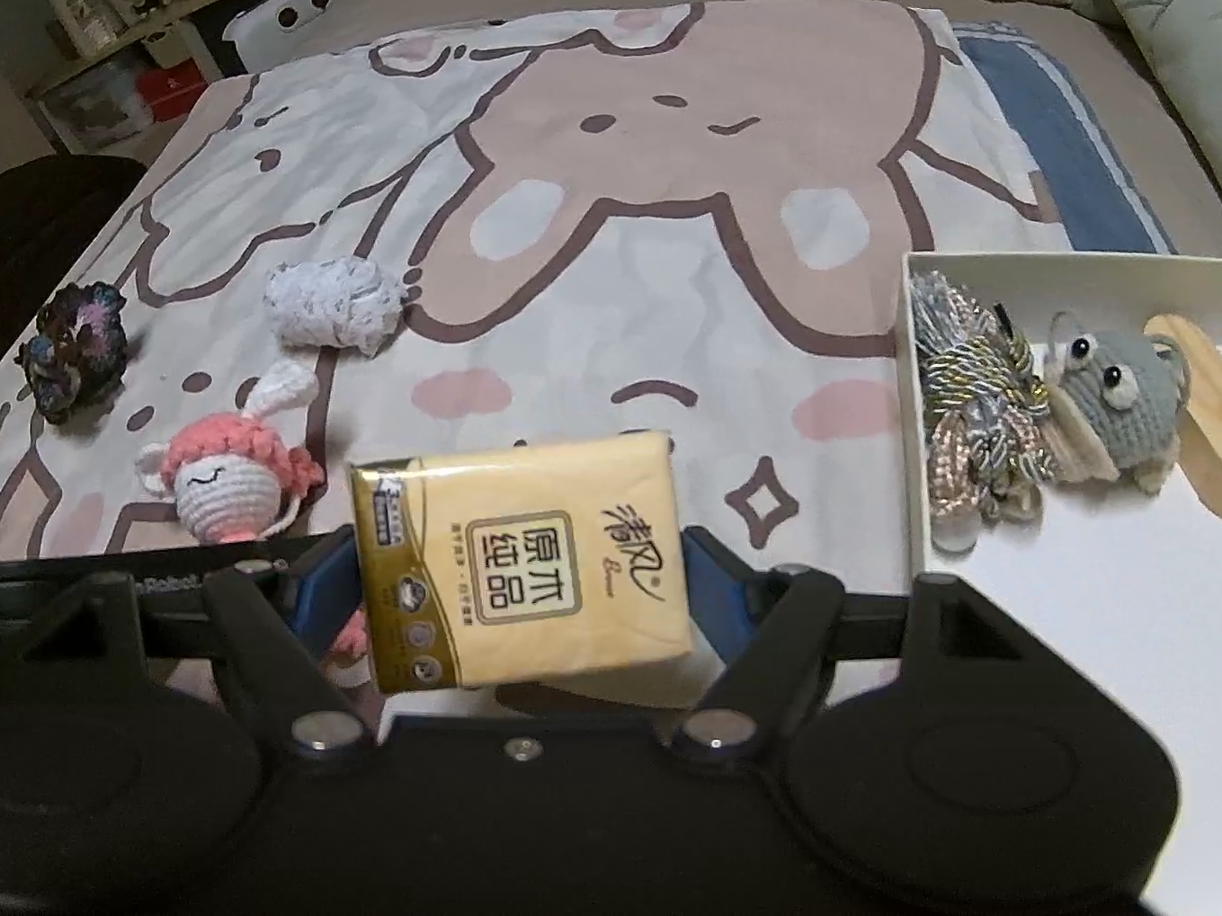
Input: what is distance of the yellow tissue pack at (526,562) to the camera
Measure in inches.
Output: Approximately 4.8 inches.
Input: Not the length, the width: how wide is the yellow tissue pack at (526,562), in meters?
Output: 0.061 meters wide.
